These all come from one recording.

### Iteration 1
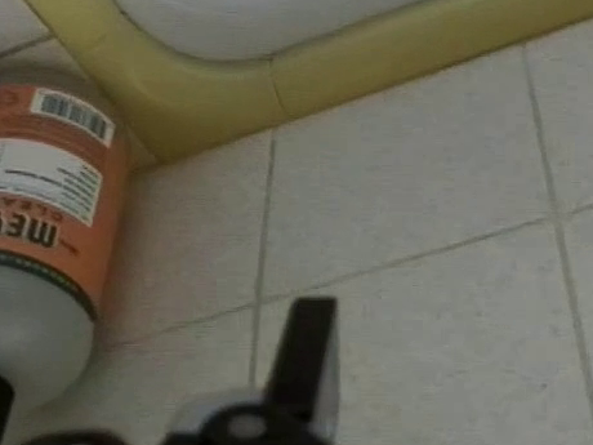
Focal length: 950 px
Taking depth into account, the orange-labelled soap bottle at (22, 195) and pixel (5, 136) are 3.0cm apart.

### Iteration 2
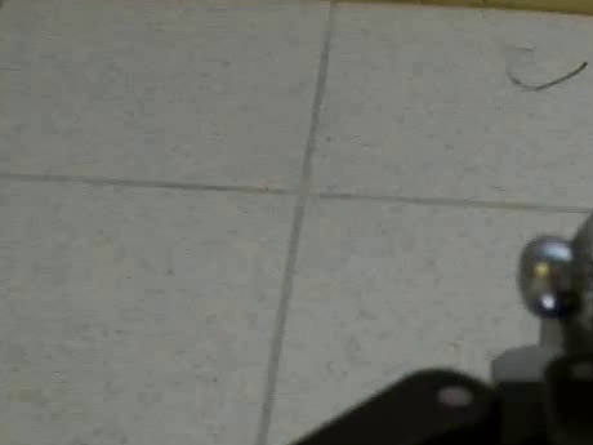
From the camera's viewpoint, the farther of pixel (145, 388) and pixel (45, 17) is pixel (45, 17).

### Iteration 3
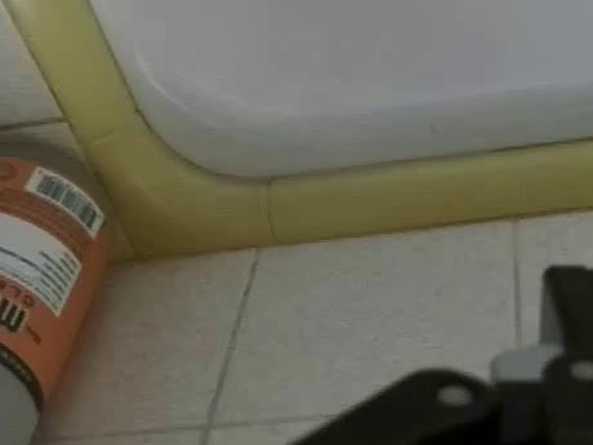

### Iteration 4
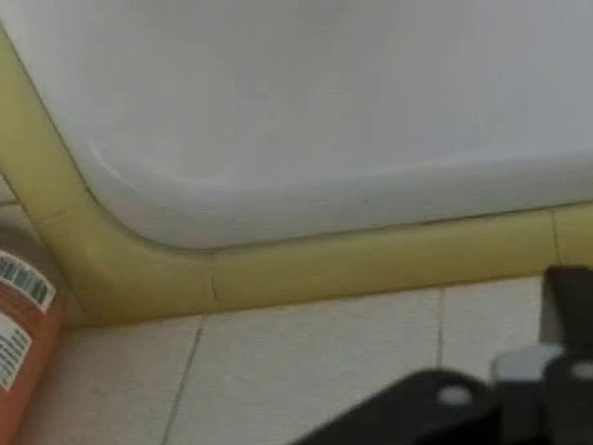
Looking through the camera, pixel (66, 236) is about 41.7cm away.
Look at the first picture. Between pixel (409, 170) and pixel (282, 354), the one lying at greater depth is pixel (409, 170).
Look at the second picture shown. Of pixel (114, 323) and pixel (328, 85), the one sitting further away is pixel (328, 85).

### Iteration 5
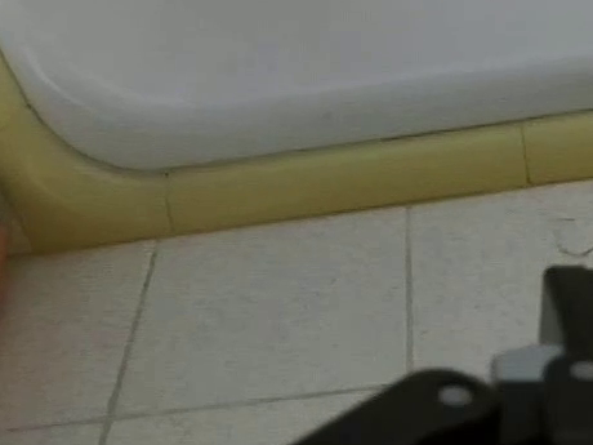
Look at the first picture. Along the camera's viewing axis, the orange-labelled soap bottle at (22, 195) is 33.2cm out.
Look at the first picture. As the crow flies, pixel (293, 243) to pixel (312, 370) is 21.9cm.
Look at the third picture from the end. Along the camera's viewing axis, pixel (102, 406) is 35.8cm out.
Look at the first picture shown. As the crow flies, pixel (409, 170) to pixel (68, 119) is 12.7cm.
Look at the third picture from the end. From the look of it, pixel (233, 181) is 40.4cm from the camera.
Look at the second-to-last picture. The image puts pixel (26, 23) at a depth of 37.7cm.
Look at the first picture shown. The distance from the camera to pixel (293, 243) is 35.0cm.
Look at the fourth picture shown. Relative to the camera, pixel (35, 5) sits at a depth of 37.8cm.
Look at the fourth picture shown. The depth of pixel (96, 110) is 40.4cm.
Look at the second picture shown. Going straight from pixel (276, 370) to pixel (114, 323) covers 4.2cm.
